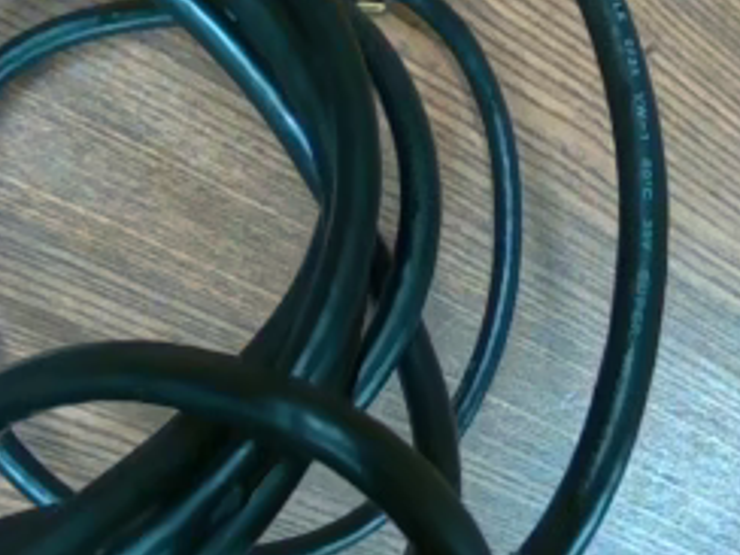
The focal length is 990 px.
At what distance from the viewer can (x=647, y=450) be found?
0.235m

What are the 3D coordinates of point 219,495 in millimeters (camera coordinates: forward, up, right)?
(105, -22, -15)

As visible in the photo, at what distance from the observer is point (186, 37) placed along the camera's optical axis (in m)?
0.187

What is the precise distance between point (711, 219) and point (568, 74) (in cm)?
5.3

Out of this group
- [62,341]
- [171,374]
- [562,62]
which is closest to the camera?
[171,374]

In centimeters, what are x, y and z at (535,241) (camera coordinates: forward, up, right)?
(21.7, 0.8, 3.7)

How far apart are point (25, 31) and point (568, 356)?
5.12 inches

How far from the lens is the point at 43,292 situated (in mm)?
187

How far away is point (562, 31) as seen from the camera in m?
0.212

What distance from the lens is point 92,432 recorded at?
0.194m

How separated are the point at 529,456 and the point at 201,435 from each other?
13.4 centimetres

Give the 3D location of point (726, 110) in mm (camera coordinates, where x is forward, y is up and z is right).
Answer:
(228, 40, 86)

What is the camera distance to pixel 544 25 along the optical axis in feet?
0.688

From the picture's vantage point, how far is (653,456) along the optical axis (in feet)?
0.775

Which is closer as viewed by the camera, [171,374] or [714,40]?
[171,374]

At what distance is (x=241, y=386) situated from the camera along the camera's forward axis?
9.2 cm

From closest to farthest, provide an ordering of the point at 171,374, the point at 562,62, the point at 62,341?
the point at 171,374
the point at 62,341
the point at 562,62

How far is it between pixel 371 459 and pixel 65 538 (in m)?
0.034

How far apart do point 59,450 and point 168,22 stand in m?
0.082

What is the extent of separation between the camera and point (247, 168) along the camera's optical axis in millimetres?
194

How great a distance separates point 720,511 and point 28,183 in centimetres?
18.0

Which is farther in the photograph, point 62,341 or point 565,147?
point 565,147

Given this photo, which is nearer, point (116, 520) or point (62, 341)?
point (116, 520)
